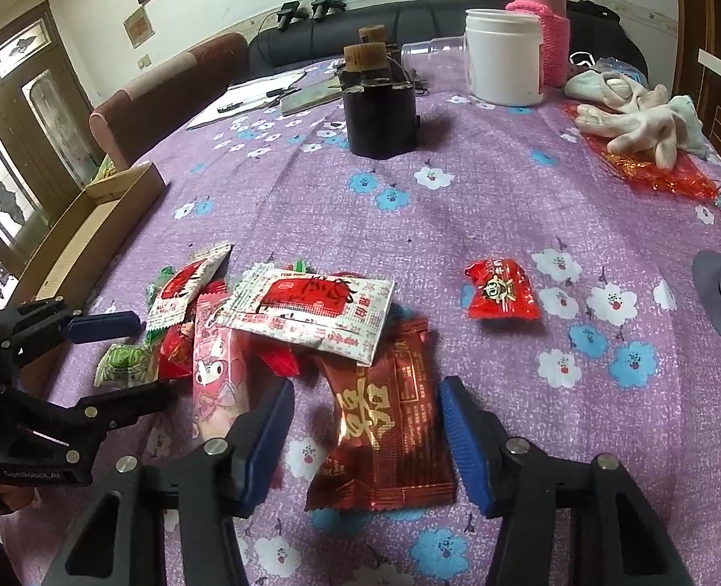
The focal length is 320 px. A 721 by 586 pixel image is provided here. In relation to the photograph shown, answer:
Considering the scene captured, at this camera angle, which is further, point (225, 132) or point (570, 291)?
point (225, 132)

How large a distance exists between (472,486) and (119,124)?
1.545m

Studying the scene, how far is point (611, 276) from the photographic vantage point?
129 mm

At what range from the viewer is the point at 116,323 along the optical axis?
170mm

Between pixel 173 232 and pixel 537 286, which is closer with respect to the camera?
pixel 537 286

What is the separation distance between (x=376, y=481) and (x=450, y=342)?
0.224 feet

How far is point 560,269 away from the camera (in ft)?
0.477

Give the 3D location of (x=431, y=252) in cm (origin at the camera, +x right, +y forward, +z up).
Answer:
(3.8, 16.9, 2.2)

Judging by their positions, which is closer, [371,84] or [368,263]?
[368,263]

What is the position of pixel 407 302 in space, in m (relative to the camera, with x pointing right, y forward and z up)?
(0.023, 0.155, -0.004)

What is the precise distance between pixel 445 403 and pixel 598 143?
0.845ft

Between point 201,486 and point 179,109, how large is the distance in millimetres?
1669

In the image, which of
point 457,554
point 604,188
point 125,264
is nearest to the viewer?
point 457,554

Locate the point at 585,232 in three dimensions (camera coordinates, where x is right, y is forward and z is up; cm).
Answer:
(12.6, 14.6, 3.5)

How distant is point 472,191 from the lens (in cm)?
19.3

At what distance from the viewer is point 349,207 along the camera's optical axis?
209 millimetres

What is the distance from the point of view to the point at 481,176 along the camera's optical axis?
19.9 cm

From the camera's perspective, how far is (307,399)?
13.5 centimetres

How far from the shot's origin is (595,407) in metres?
0.101

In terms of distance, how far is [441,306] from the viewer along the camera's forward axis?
0.488 feet

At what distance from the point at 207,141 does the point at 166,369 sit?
379 mm

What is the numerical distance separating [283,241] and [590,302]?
0.183m

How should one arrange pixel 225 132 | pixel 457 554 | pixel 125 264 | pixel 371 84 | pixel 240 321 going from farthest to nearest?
1. pixel 225 132
2. pixel 125 264
3. pixel 371 84
4. pixel 240 321
5. pixel 457 554
